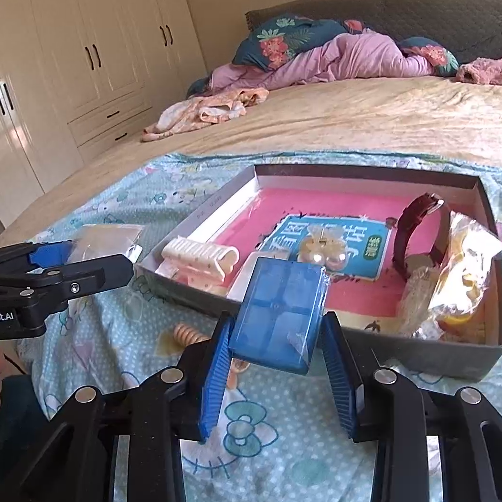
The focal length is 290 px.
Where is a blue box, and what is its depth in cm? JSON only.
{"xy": [281, 316], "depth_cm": 10.8}
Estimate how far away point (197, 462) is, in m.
0.149
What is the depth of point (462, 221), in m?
0.187
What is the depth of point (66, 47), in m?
1.345
